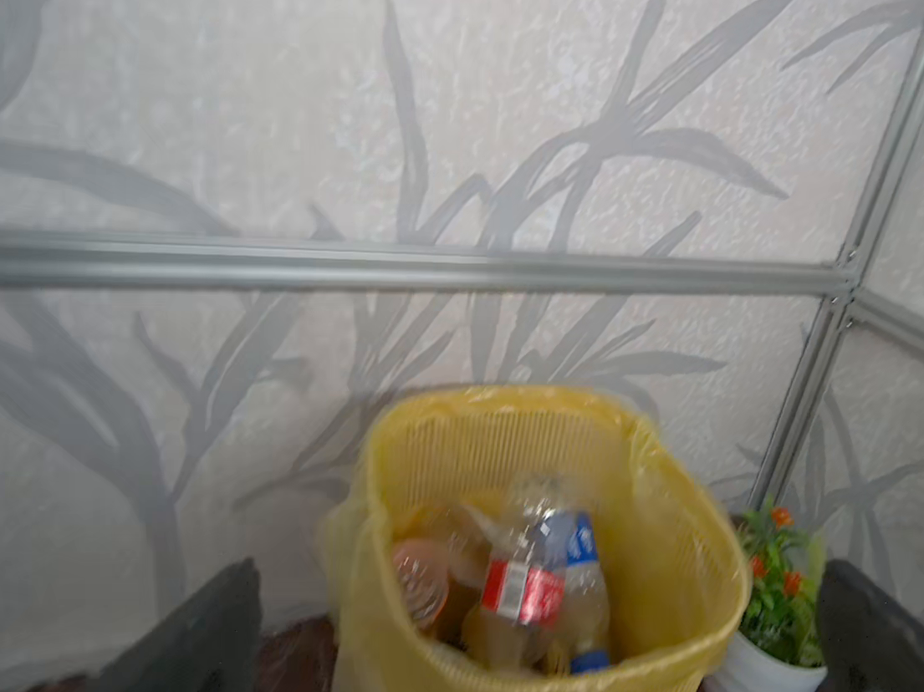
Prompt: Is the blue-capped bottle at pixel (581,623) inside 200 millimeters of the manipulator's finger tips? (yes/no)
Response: no

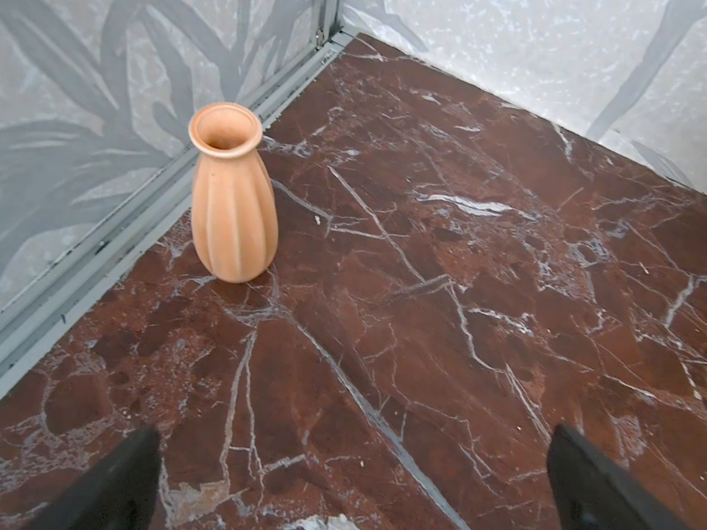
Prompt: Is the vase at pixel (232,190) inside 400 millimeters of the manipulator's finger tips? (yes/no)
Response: yes

